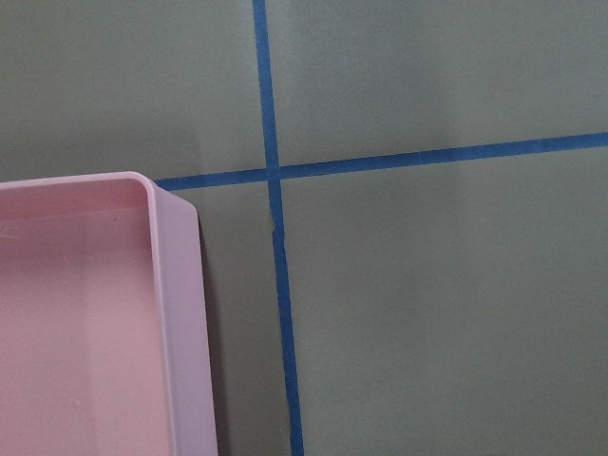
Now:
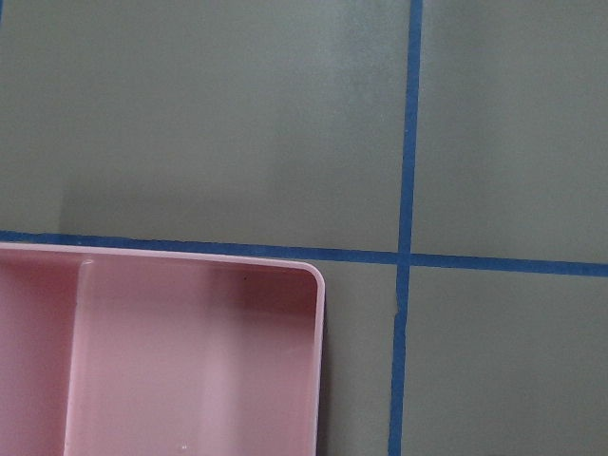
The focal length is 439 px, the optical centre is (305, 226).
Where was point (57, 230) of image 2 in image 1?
out of view
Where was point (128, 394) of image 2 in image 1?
[12, 359]
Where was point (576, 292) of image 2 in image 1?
[445, 179]
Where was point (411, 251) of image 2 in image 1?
[280, 164]
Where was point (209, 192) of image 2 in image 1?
[64, 136]
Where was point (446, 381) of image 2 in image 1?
[331, 289]
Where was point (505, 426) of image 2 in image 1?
[394, 323]
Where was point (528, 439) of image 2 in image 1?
[418, 333]
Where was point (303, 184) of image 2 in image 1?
[160, 113]
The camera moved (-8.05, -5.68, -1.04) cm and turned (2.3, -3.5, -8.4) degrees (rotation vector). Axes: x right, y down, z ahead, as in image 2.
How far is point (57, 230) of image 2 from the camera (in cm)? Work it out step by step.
Same point in image 1: out of view, so can't triangulate
Depth by eye ≈ 40.6 cm
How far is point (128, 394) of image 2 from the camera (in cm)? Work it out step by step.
Same point in image 1: (12, 359)
Lens distortion: small
Without the rotation = (12, 359) rotated by (-2.3, 3.5, 8.4) degrees = (30, 331)
Disparity in x = 30 - 128 = -98 px
Pixels from centre = 30 - 305 = -275 px
Depth = (focal length · move right - pixels from centre · move ahead) / disparity = (439 · (-8.05) - (-275) · (-1.04)) / (-98) = (-3533.95 - 286) / (-98) = -3819.95 / (-98) = 39.0 cm
